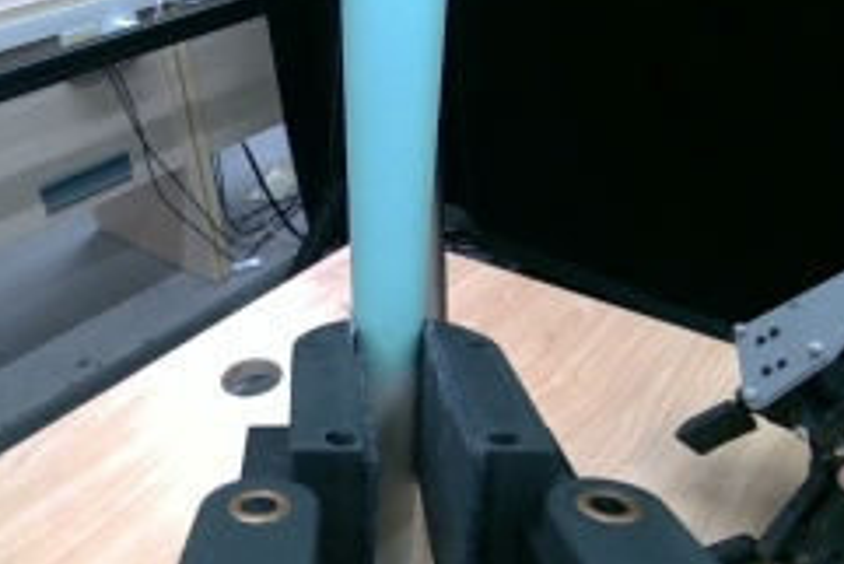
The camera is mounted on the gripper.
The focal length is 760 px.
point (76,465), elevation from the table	0.0 centimetres
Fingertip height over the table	28.7 centimetres
